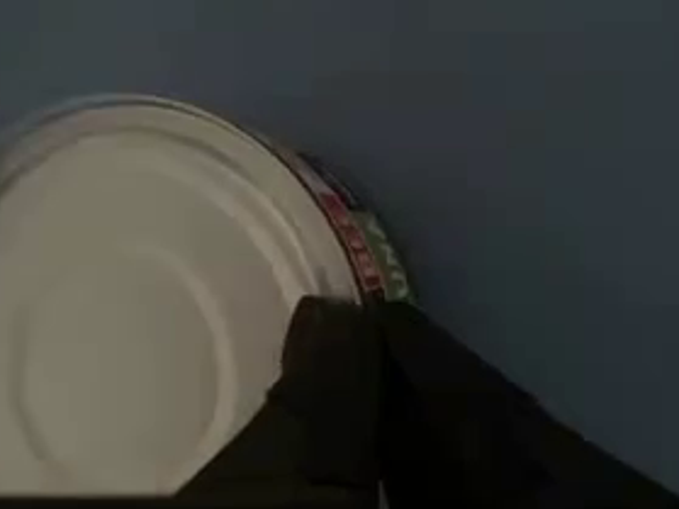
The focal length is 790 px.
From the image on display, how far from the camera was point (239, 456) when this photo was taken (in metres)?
0.07

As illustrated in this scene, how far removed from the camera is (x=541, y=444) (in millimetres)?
69

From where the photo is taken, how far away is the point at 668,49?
5.08 inches

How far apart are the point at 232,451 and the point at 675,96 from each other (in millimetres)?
99

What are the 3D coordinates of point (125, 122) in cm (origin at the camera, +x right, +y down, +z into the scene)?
(-3.2, -2.0, 11.5)

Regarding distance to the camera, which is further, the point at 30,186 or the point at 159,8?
the point at 159,8

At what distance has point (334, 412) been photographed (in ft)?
0.24

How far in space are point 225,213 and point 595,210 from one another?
0.06 m

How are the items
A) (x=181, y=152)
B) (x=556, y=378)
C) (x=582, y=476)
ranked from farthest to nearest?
1. (x=556, y=378)
2. (x=181, y=152)
3. (x=582, y=476)

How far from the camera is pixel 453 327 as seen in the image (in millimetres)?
141

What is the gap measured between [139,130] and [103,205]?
13 millimetres

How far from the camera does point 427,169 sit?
0.465 feet

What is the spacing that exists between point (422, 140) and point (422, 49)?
0.65 inches

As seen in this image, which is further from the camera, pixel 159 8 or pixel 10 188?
pixel 159 8

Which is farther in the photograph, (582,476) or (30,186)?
(30,186)

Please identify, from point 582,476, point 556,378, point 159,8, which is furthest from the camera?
point 159,8

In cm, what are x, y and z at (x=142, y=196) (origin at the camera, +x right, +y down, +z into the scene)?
(-2.9, -0.9, 11.5)

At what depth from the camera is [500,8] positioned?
13.7cm

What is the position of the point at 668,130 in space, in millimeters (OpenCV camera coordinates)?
(54, -20, 129)

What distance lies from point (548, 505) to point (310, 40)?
0.11 m

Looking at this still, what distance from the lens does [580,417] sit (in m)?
0.14

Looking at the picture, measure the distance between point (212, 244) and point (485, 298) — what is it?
5.2 cm

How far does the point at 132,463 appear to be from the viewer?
0.385 feet
